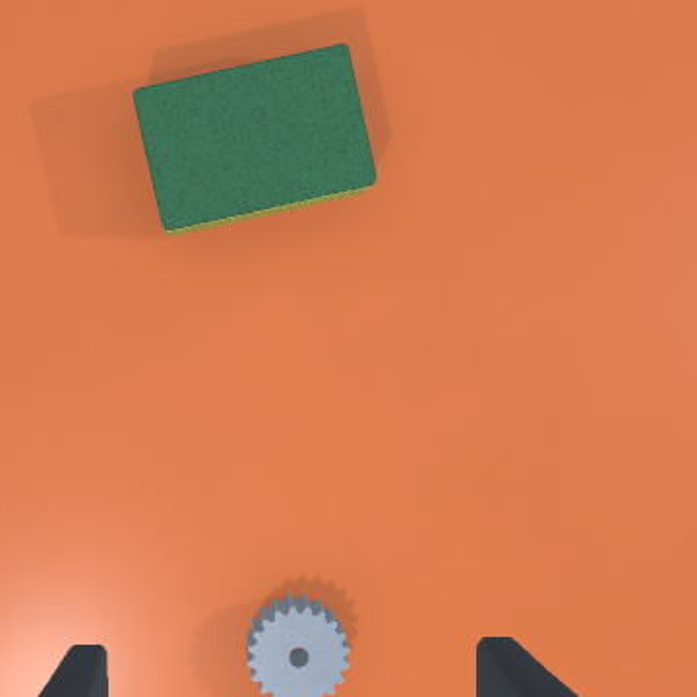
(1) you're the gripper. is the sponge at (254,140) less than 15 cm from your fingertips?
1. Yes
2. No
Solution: 2
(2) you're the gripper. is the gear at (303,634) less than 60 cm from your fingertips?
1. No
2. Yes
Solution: 2
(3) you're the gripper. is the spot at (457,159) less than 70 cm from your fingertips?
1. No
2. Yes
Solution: 2
